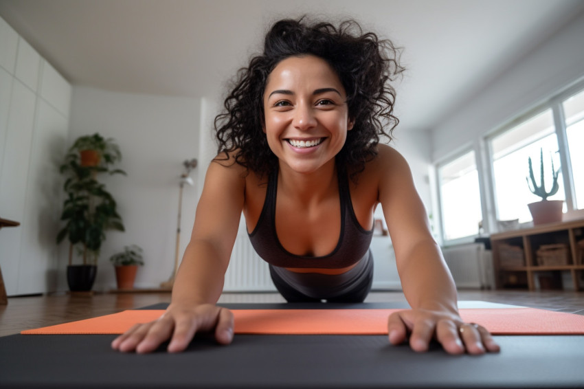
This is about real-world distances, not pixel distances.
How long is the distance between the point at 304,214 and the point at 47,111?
426 centimetres

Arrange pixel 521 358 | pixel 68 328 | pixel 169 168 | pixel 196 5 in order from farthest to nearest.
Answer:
pixel 169 168 > pixel 196 5 > pixel 68 328 > pixel 521 358

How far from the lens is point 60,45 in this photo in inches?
160

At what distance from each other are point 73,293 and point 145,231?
3.52 ft

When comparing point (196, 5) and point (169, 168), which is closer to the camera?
point (196, 5)

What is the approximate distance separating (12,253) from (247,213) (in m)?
3.45

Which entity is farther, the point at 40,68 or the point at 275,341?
the point at 40,68

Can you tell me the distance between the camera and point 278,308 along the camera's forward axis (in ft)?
4.53

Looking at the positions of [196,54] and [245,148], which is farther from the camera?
[196,54]

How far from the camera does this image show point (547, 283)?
383 centimetres

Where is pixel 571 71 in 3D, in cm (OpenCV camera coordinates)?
(254, -111, 356)

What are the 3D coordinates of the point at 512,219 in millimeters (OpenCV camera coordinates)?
(2483, 283, 4422)

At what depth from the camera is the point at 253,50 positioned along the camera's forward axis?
13.4ft

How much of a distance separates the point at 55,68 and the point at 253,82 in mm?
4358

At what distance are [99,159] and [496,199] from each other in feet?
15.5

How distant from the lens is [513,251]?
4254 mm

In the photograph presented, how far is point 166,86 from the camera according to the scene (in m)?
4.93

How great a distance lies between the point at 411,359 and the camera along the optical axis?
0.54 m

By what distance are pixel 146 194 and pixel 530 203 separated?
4.29m

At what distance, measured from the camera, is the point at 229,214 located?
1.01 metres

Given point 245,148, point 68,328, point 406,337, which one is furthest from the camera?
point 245,148

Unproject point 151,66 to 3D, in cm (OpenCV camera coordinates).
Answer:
(-160, -146, 447)

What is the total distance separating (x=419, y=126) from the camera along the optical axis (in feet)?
20.0
